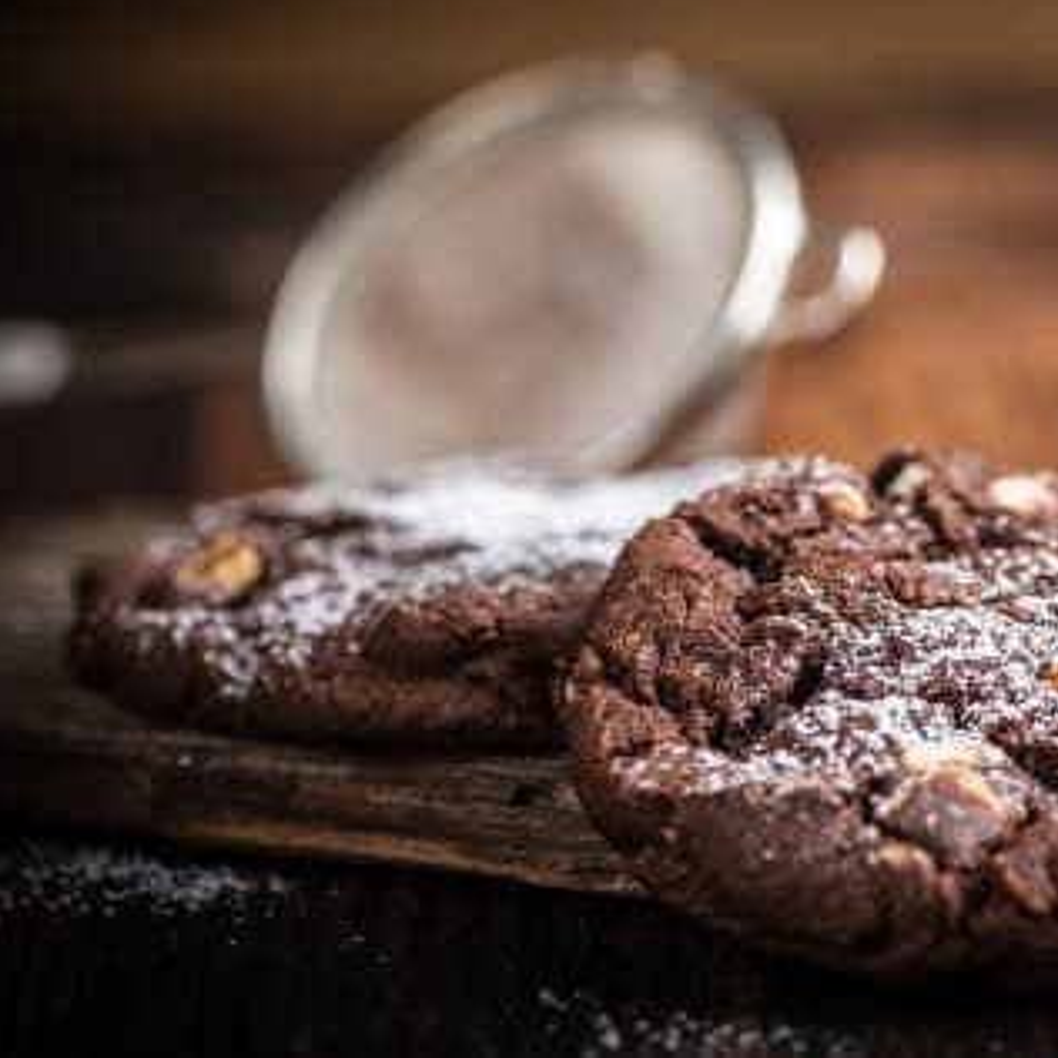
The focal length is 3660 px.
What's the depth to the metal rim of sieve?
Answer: about 57.9 cm
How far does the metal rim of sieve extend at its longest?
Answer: about 8.9 cm
